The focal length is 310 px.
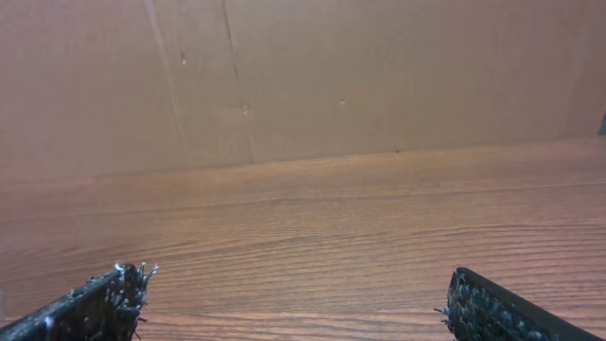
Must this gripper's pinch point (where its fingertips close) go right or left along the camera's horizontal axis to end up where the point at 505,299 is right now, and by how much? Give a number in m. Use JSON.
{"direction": "right", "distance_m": 0.048}

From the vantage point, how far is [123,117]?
0.640 metres

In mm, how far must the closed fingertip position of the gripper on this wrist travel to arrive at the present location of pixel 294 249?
303

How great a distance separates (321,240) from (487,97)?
42.0 centimetres

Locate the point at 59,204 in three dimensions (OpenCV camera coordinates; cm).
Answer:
(-47.3, 6.9, 59.8)

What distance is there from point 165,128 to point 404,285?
0.548m

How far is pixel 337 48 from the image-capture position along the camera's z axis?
55.0 cm

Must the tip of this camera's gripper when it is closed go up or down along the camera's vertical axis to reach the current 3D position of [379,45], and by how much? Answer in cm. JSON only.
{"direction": "up", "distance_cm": 25.2}

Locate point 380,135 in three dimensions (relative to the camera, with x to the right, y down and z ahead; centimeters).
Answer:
(15.8, -6.5, 60.9)

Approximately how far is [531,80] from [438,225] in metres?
0.360

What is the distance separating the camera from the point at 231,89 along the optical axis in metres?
0.597

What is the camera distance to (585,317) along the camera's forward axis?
0.859ft

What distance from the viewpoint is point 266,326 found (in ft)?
0.969

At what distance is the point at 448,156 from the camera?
567 mm

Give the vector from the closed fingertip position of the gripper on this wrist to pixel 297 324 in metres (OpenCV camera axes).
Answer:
(-0.002, 0.114, 0.199)

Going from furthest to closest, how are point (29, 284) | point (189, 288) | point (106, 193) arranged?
1. point (106, 193)
2. point (29, 284)
3. point (189, 288)

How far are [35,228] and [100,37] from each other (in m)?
0.365

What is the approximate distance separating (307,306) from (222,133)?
1.390 feet

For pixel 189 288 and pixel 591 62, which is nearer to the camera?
pixel 189 288

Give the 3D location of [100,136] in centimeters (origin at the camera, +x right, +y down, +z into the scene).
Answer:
(-43.3, -7.0, 66.2)

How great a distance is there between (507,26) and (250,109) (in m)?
0.474

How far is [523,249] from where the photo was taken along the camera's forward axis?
0.339 m

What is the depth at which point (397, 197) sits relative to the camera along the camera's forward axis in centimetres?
46.8

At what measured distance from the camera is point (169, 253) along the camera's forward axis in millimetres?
414

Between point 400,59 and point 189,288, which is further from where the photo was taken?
point 400,59

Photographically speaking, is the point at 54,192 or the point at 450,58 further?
the point at 54,192

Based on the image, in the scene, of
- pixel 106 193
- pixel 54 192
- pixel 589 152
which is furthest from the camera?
pixel 54 192
